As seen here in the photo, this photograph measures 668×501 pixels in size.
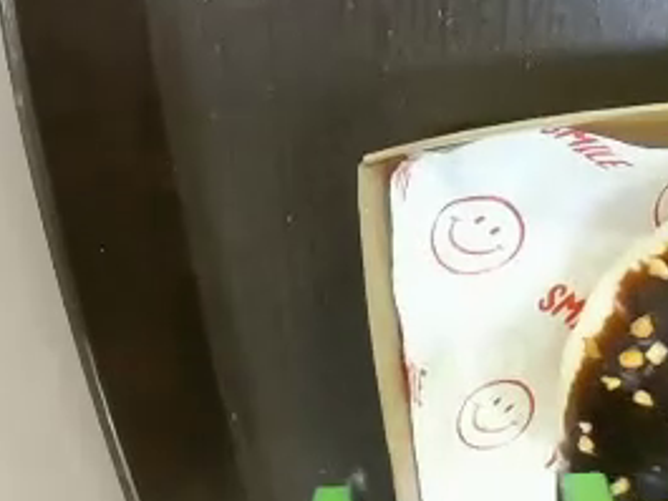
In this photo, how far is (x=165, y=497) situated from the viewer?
20.6cm

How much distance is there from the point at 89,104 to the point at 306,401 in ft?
0.28

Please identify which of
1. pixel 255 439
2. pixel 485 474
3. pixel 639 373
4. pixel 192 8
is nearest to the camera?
pixel 639 373

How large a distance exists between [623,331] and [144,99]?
0.10 metres

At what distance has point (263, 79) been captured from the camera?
179 millimetres

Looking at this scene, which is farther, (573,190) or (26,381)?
(26,381)

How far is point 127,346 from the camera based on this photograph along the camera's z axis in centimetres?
19.1

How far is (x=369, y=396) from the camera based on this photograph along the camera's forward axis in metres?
0.21

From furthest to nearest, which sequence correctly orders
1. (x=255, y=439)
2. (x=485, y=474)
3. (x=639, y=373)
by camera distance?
(x=255, y=439)
(x=485, y=474)
(x=639, y=373)

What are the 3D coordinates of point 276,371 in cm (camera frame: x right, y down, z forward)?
(-1.4, 2.7, 20.7)

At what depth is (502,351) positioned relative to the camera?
18.2cm

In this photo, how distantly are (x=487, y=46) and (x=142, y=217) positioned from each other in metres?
0.08

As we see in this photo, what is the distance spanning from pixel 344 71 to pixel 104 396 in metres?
0.08

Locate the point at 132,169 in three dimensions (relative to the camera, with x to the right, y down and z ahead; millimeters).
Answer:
(-42, -16, 184)

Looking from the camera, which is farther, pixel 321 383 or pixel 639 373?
pixel 321 383

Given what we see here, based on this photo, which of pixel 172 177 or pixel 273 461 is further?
pixel 273 461

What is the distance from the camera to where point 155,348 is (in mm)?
197

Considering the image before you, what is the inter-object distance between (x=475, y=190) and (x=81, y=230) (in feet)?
0.25

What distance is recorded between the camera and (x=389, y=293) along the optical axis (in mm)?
170

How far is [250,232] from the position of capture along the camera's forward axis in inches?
7.59

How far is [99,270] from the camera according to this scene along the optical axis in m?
0.18

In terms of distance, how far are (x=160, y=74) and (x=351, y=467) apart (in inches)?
4.03

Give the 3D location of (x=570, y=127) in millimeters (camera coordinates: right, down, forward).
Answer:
(41, -22, 155)
